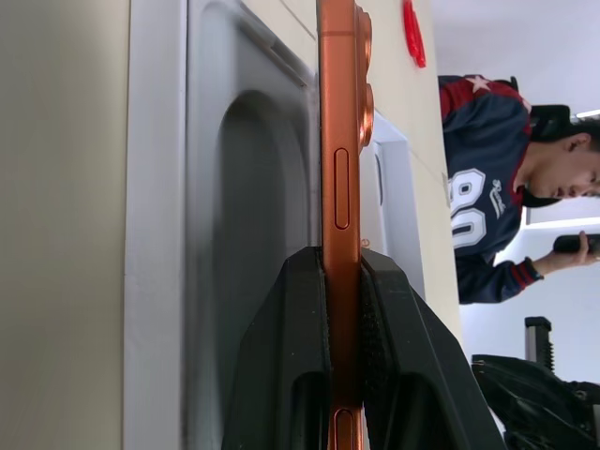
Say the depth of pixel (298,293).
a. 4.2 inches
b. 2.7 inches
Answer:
b
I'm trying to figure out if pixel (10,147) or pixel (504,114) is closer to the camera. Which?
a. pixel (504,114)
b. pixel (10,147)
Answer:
b
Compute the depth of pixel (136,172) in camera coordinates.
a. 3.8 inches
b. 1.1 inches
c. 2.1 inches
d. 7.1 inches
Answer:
a
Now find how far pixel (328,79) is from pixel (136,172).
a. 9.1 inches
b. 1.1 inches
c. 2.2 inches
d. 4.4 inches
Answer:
c
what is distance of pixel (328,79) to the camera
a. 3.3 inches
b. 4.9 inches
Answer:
a
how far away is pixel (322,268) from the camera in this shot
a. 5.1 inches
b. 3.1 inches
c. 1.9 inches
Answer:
b
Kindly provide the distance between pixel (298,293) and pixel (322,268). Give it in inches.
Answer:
0.5 inches
